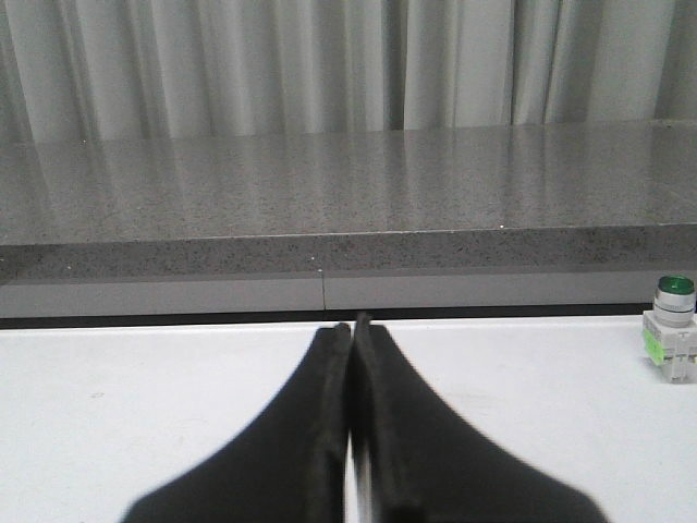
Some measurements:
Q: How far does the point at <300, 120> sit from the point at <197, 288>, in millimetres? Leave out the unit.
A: 676
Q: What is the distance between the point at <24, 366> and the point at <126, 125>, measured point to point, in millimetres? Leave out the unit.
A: 785
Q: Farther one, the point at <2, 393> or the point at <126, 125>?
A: point at <126, 125>
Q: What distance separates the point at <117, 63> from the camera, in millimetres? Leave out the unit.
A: 1128
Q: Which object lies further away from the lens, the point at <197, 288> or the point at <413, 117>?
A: point at <413, 117>
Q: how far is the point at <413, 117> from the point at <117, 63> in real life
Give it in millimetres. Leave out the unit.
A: 630
